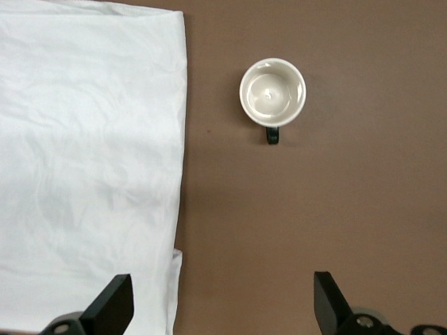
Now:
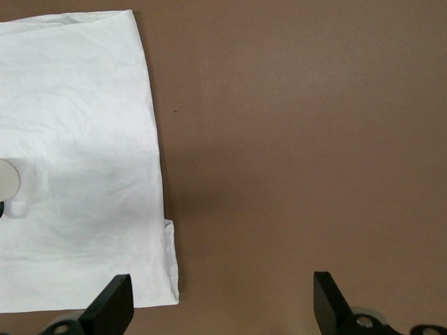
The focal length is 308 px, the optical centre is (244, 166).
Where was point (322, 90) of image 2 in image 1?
[376, 138]
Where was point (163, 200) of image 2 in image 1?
[175, 227]
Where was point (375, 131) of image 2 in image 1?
[425, 192]
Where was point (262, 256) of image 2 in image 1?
[274, 308]
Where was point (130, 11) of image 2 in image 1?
[181, 13]
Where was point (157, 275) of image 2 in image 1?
[153, 311]
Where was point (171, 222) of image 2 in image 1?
[180, 253]
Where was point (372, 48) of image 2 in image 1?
[439, 102]
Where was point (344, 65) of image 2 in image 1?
[405, 115]
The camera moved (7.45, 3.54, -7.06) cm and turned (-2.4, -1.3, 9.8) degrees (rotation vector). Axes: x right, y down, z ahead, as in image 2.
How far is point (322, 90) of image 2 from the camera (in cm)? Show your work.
In image 1: (376, 138)
Lens distortion: small
Corrected for the turn = (376, 138) rotated by (2.4, 1.3, -9.8) degrees = (377, 102)
Shift in x = 377 - 322 = 55 px
Pixels from centre = 377 - 244 = 133 px
Depth = (focal length * move right - pixels from centre * move ahead) / shift = (308 * 7.45 - 133 * (-7.06)) / 55 = (2294.6 - (-938.98)) / 55 = 3233.58 / 55 = 58.8 cm
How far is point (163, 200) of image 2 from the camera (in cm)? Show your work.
In image 1: (175, 227)
Lens distortion: small
Corrected for the turn = (175, 227) rotated by (2.4, 1.3, -9.8) degrees = (193, 224)
Shift in x = 193 - 163 = 30 px
Pixels from centre = 193 - 244 = -51 px
Depth = (focal length * move right - pixels from centre * move ahead) / shift = (308 * 7.45 - (-51) * (-7.06)) / 30 = (2294.6 - 360.06) / 30 = 1934.54 / 30 = 64.5 cm
